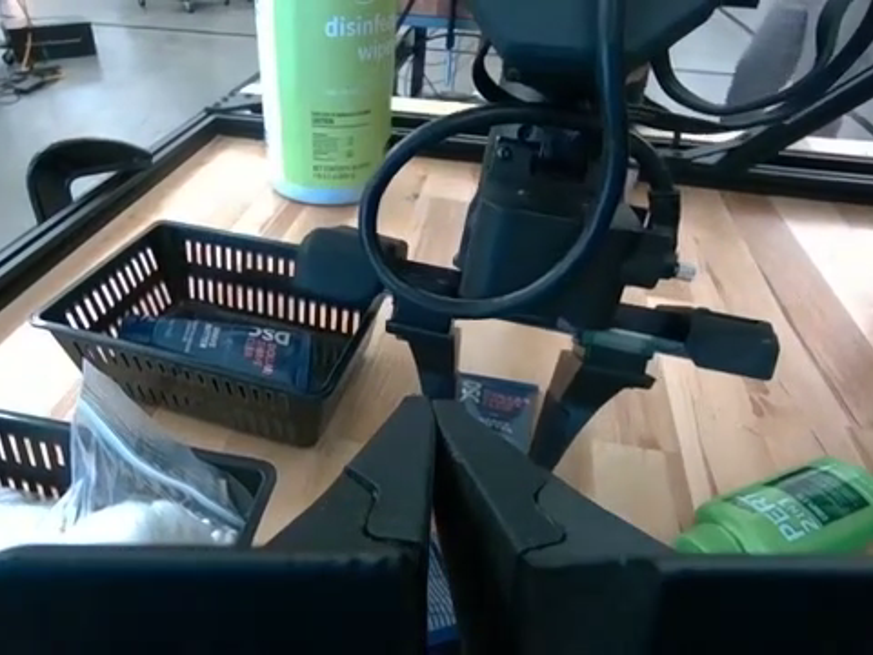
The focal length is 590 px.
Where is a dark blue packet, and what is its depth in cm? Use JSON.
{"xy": [264, 353], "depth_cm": 31.0}
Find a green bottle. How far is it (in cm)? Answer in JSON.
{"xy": [817, 510], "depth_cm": 23.7}
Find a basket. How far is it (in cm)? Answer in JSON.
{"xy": [195, 272], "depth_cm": 35.9}
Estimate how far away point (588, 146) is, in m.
0.199
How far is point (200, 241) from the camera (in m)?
0.348
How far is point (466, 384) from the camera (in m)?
0.319
